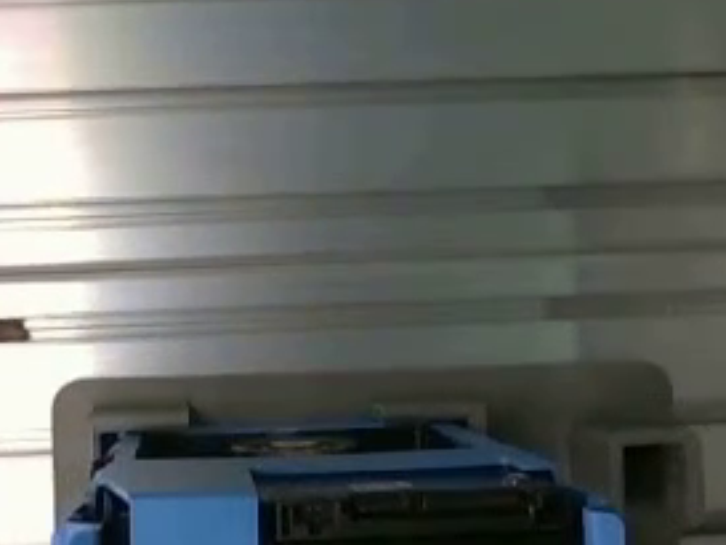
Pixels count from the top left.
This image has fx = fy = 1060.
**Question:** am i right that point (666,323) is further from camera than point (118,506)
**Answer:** Yep.

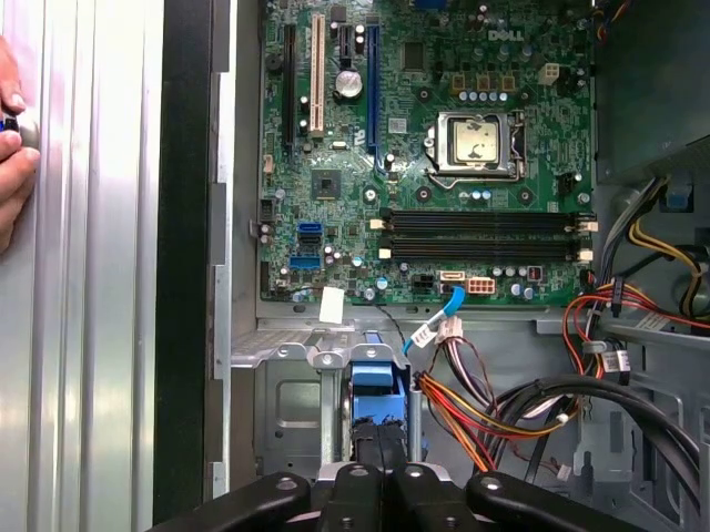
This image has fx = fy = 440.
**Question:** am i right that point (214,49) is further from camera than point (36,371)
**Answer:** Nope.

